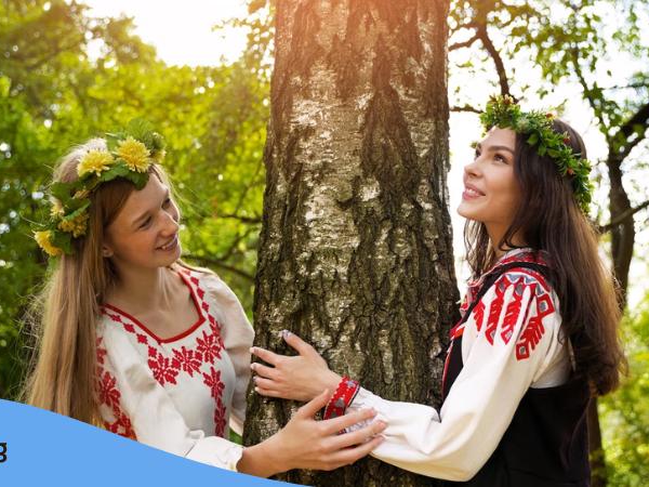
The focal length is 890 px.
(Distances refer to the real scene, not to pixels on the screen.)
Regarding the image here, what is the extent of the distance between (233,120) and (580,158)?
17.2 feet

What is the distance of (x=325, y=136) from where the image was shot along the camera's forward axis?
2.43 metres

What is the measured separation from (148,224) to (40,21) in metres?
11.2

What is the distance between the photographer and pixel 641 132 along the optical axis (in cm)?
500

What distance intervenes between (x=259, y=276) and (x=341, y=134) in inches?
18.0

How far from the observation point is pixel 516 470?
2184 millimetres

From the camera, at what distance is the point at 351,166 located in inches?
94.6

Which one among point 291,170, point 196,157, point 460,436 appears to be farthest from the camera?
point 196,157

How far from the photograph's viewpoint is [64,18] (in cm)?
1311

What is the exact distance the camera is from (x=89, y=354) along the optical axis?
260 cm

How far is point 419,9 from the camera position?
2559mm

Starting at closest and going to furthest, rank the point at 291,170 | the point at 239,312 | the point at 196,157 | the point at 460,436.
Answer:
the point at 460,436 → the point at 291,170 → the point at 239,312 → the point at 196,157

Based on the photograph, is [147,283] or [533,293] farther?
[147,283]

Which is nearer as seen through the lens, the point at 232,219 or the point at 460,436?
the point at 460,436

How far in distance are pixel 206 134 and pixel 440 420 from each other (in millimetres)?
5794

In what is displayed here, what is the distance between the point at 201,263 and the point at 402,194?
538 centimetres

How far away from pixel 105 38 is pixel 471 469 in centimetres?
1202

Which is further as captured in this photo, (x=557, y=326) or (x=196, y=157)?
(x=196, y=157)

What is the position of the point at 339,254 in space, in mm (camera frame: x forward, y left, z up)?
(2359, -39, -30)

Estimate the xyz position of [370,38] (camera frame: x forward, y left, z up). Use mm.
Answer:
(2477, -128, 571)

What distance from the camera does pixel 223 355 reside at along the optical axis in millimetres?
2920

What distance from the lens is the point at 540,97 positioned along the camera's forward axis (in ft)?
17.7

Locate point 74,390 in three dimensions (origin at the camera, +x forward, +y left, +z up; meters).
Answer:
(2.57, 0.72, -0.42)
